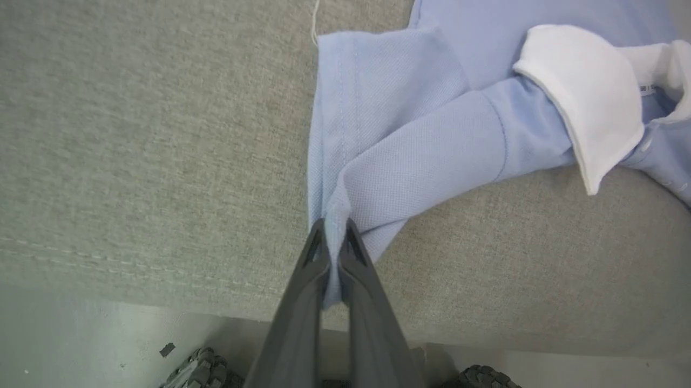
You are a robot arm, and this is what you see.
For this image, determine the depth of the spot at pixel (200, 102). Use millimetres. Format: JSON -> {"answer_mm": 118}
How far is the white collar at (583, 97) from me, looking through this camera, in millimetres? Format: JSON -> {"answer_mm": 138}
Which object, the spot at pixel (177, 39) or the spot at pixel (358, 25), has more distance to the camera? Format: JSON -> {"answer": "spot at pixel (358, 25)"}
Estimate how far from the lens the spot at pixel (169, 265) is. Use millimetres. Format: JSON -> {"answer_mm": 124}
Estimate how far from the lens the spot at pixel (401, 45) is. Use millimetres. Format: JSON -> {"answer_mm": 129}
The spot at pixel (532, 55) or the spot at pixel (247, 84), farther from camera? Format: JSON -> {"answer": "spot at pixel (532, 55)"}
